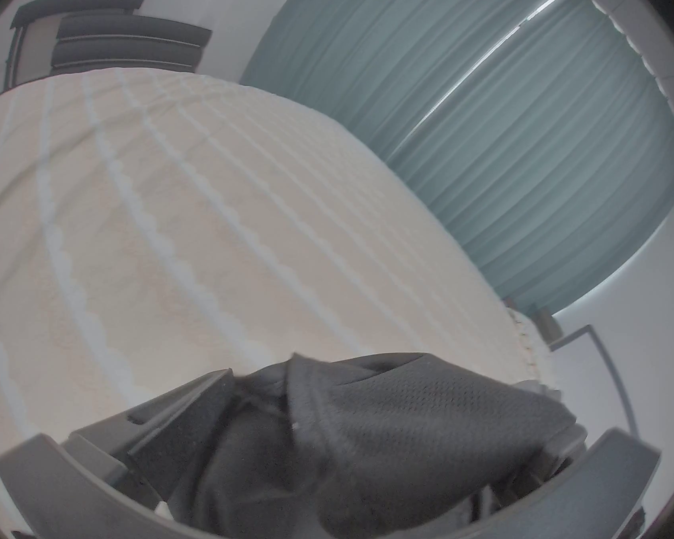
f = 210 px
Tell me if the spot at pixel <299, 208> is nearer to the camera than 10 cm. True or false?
False.

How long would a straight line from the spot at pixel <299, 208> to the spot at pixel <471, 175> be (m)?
1.33 m.

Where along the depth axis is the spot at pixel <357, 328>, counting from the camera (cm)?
21 cm.

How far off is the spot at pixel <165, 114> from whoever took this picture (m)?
0.20 m.

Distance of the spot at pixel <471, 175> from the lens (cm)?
111 cm.

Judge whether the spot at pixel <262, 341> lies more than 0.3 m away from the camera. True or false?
False.

